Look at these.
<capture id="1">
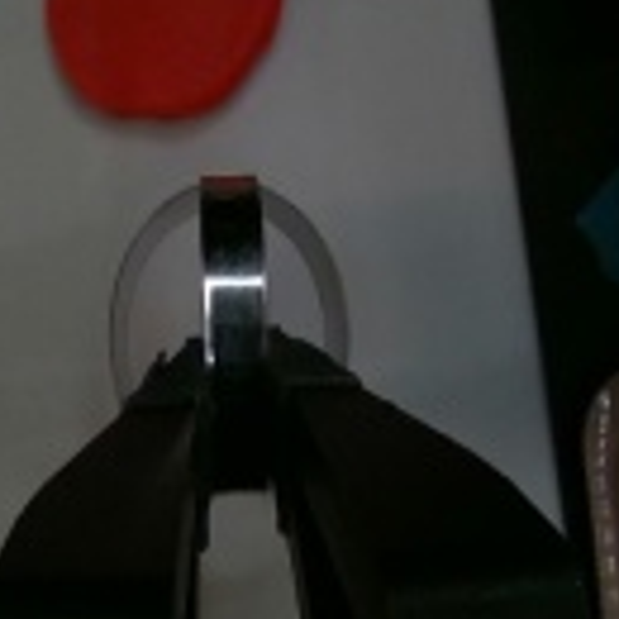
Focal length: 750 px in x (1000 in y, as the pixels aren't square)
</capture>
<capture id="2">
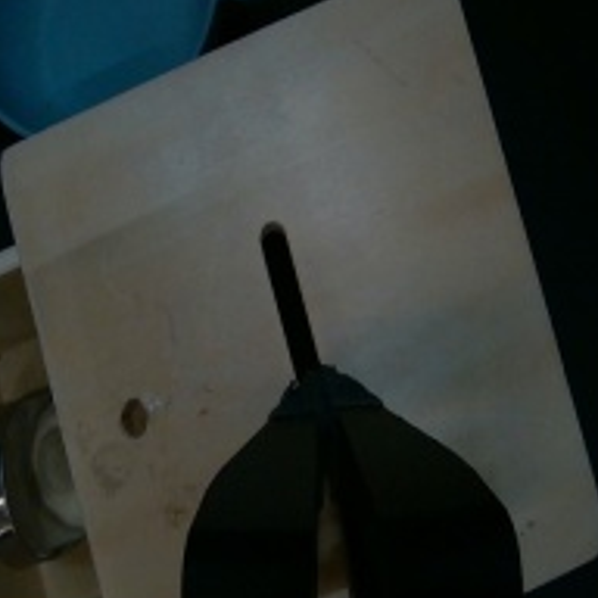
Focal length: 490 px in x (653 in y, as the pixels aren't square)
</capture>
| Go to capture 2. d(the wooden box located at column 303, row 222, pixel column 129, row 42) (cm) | 16.0 |
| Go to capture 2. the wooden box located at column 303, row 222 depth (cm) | 14.2 |
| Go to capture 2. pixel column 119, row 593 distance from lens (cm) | 13.4 |
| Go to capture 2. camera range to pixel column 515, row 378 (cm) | 13.9 |
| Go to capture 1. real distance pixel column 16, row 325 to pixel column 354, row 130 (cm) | 12.4 |
